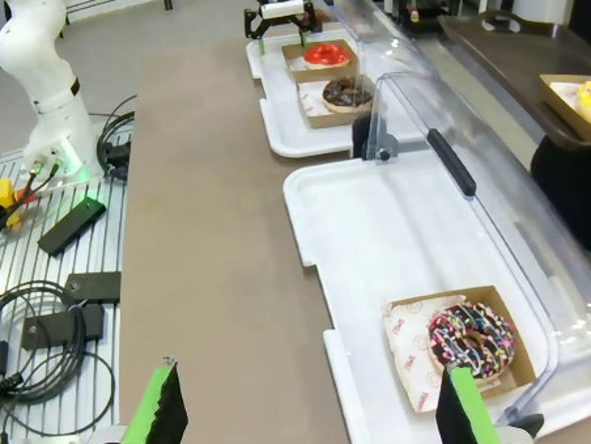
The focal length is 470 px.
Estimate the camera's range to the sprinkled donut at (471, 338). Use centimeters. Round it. That's 47 centimeters.
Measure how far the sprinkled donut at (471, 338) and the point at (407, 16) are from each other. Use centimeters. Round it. Straight line: 309 centimeters.
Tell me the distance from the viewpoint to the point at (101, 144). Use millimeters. The camera is 1027 millimeters from the point at (101, 144).
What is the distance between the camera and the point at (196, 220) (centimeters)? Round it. Roughly 68 centimeters.
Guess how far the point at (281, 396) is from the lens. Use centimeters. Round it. 48 centimeters.
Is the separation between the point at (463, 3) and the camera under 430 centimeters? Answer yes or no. Yes.
